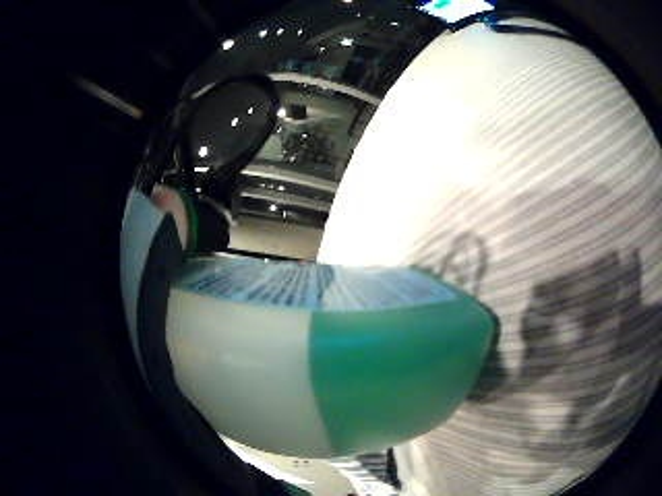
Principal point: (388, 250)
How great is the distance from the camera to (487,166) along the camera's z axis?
60mm

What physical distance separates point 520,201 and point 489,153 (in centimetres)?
2.8

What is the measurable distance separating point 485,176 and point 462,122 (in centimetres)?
4.1

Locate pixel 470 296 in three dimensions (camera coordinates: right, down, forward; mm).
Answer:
(33, 19, 61)

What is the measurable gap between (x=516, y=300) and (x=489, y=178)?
0.050 meters

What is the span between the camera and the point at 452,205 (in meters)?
0.080

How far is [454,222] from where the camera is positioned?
0.257ft

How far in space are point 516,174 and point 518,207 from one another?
0.014 metres

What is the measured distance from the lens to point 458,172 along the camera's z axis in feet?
0.252

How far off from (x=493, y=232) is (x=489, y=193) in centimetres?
1.7

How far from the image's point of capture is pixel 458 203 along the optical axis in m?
0.076

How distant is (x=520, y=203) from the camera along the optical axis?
0.047 metres

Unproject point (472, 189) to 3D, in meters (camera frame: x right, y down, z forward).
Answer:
(0.039, -0.028, 0.068)

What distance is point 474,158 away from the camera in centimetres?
6.7

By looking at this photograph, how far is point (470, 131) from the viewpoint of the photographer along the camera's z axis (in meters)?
0.067

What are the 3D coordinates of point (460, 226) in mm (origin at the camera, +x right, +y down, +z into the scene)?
(34, -11, 74)

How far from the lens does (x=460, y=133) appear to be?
0.074 m
